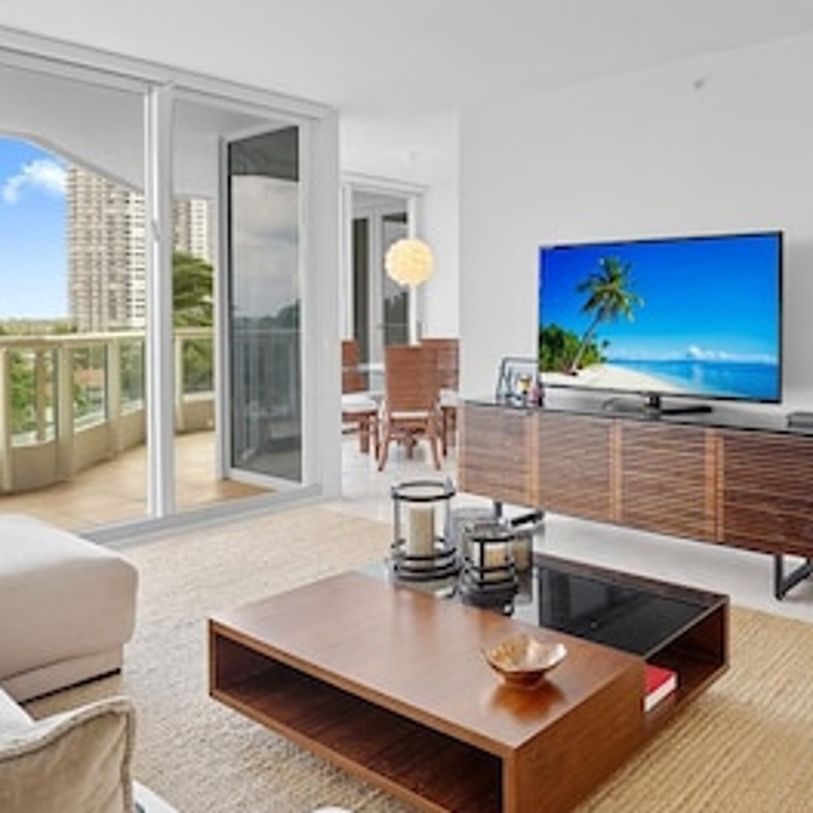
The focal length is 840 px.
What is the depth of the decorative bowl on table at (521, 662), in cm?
188.6
